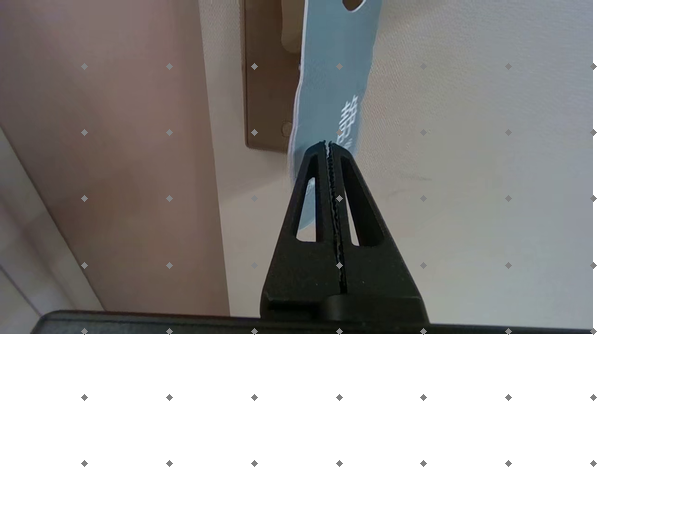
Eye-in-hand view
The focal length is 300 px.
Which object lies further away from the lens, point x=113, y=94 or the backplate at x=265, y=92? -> point x=113, y=94
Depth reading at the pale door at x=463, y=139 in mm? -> 196
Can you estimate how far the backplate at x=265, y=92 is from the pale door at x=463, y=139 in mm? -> 133
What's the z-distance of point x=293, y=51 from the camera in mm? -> 160
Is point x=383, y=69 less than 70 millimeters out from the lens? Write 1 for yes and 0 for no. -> 0
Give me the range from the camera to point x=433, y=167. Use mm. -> 211
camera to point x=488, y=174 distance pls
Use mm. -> 207
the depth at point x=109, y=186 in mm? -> 398
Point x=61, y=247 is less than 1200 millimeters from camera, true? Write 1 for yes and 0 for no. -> 1
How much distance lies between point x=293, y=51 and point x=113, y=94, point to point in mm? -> 248
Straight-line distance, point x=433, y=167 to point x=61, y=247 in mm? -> 578
